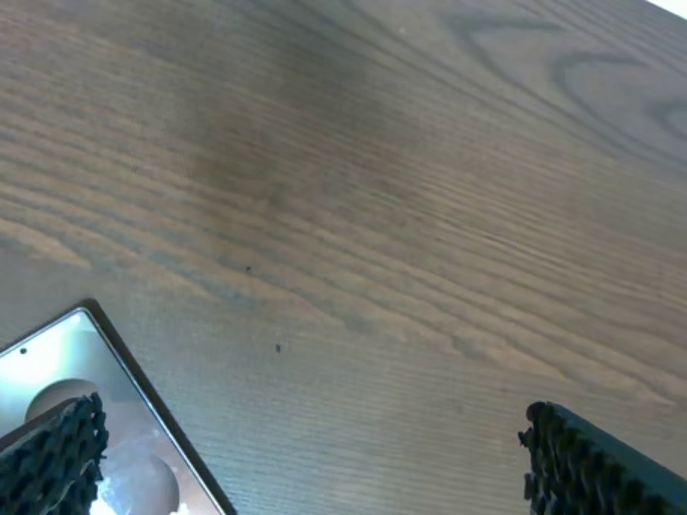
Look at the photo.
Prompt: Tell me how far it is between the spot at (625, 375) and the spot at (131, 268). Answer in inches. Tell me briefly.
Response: Looks like 14.9 inches.

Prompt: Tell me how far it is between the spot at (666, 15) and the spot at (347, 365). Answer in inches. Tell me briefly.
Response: Looks like 17.5 inches.

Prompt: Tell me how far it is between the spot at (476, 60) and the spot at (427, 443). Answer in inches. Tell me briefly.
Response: Looks like 11.5 inches.

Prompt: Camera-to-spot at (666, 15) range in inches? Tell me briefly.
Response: Maybe 18.3 inches.

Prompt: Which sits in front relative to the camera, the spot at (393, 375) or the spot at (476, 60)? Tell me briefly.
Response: The spot at (393, 375).

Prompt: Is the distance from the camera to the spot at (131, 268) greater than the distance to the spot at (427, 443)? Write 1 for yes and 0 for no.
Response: 0

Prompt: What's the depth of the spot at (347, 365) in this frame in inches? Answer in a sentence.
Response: It's 12.8 inches away.

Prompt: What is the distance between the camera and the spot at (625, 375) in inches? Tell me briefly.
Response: Depth: 15.6 inches.

